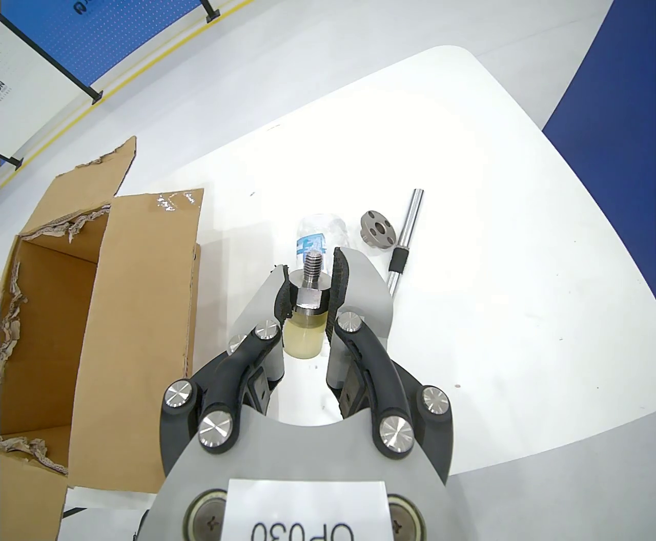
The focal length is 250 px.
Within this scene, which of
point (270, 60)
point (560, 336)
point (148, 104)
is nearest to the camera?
point (560, 336)

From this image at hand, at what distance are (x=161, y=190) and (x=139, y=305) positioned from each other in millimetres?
388

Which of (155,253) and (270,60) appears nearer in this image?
(155,253)

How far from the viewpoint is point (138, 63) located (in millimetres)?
2212

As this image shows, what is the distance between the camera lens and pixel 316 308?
0.411 feet

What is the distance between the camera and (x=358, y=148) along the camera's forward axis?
1.307 feet

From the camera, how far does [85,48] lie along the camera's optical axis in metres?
1.971

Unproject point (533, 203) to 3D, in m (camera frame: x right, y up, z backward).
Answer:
(0.287, 0.078, -0.286)

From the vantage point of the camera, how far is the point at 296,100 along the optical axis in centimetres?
134.7

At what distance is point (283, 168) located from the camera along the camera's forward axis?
439 mm

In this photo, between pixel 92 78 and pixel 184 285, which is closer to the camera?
pixel 184 285

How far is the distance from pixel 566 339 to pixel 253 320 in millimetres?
339

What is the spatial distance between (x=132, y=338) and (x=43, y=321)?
275 millimetres

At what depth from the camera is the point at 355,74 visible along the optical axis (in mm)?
1265

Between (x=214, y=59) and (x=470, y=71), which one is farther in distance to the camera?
(x=214, y=59)

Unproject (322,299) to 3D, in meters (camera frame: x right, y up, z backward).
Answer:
(0.007, -0.018, -0.124)

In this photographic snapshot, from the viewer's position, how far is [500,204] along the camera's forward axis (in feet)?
0.981

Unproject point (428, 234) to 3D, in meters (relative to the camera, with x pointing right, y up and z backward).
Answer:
(0.160, 0.040, -0.321)

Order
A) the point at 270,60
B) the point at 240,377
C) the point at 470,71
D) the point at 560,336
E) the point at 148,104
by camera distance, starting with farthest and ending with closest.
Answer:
the point at 148,104 > the point at 270,60 > the point at 470,71 > the point at 560,336 > the point at 240,377

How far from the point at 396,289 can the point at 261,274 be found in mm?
204

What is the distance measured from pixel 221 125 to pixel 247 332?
1738mm

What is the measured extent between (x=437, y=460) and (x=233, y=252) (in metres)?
0.402

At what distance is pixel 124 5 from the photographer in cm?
178.4
